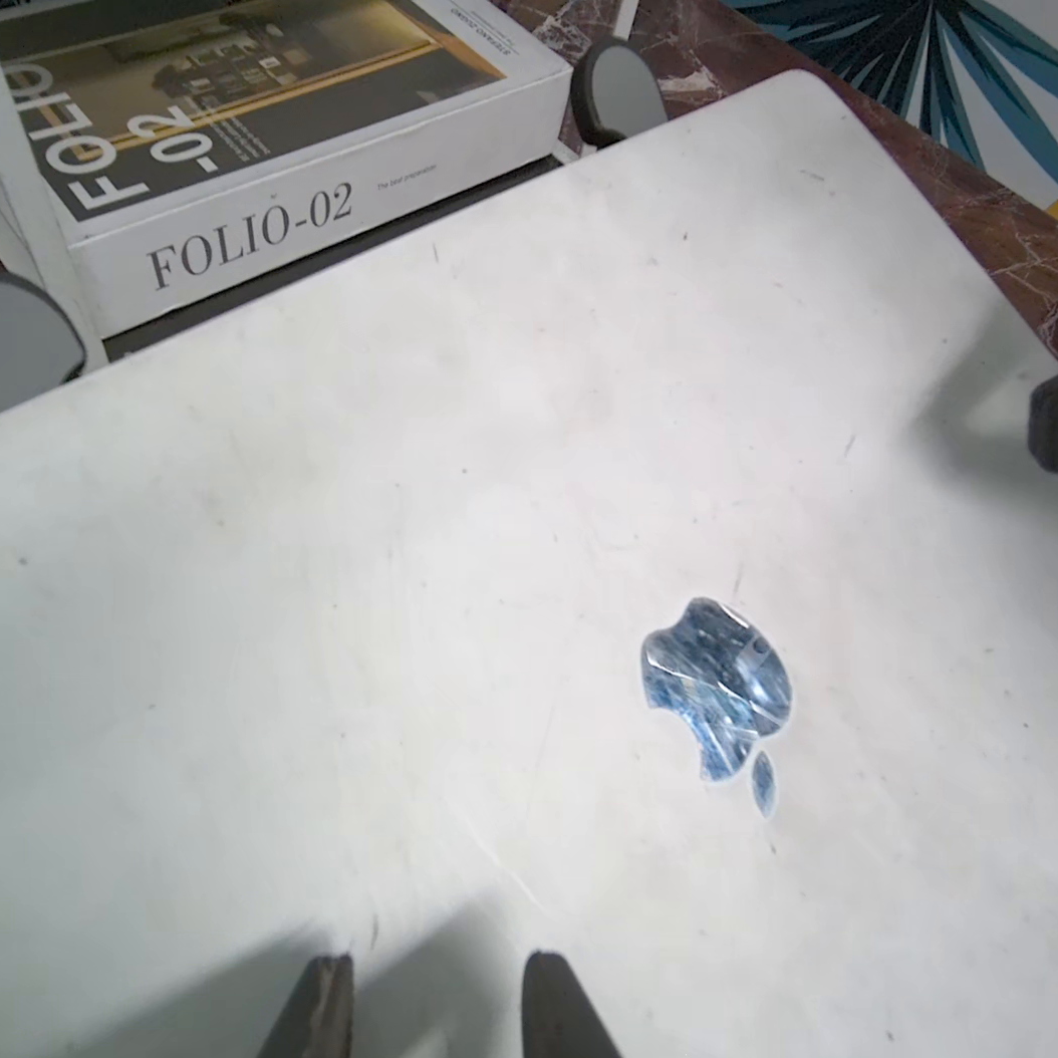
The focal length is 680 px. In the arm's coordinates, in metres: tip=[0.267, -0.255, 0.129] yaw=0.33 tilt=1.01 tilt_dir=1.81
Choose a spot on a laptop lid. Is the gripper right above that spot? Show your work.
Laptop lid: pixel (304, 627)
Spot straight below the gripper: (426, 985)
Gap right in the image ≈ -0.022 m
Gap up in the image ≈ 0.050 m
Image right, in the arm's axes = (cos(yaw), sin(yaw)) = (cos(0.33), sin(0.33)) = (0.946, 0.324)
Image up, in the arm's axes = (-sin(yaw), cos(yaw)) = (-0.324, 0.946)
Move = gap right × image right + gap up × image up = -0.022 × (0.946, 0.324) + 0.050 × (-0.324, 0.946) = (-0.037, 0.040) m
Goal = tip + move = (0.267, -0.255) + (-0.037, 0.040) = (0.230, -0.215) m
Distance to move = √((-0.037)² + 0.040²) = 0.054 m
Lined up (within 0.02 m)? 0.054 ≥ 0.02, so no
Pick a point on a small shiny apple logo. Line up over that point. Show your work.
Small shiny apple logo: pixel (716, 690)
Spot straight below the gripper: (426, 985)
Gap right in the image ≈ 0.059 m
Gap up in the image ≈ 0.049 m
Image right, in the arm's axes = (cos(yaw), sin(yaw)) = (cos(0.33), sin(0.33)) = (0.946, 0.324)
Image up, in the arm's axes = (-sin(yaw), cos(yaw)) = (-0.324, 0.946)
Move = gap right × image right + gap up × image up = 0.059 × (0.946, 0.324) + 0.049 × (-0.324, 0.946) = (0.040, 0.065) m
Goal = tip + move = (0.267, -0.255) + (0.040, 0.065) = (0.307, -0.190) m
Distance to move = √(0.040² + 0.065²) = 0.076 m
Lined up before the move (within 0.02 m)? 0.076 ≥ 0.02, so no
